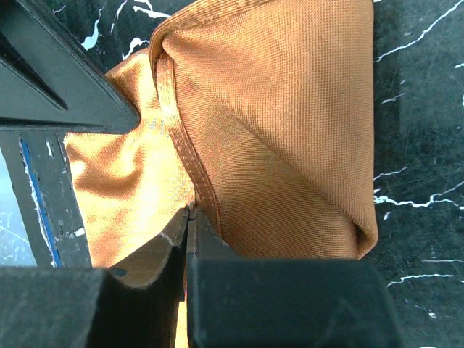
Counting only the direction the gripper points, the cloth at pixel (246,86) is ahead of the jaw tips by 8 millimeters.
The off-center distance of the cloth from the gripper centerline is 22 millimeters to the right.
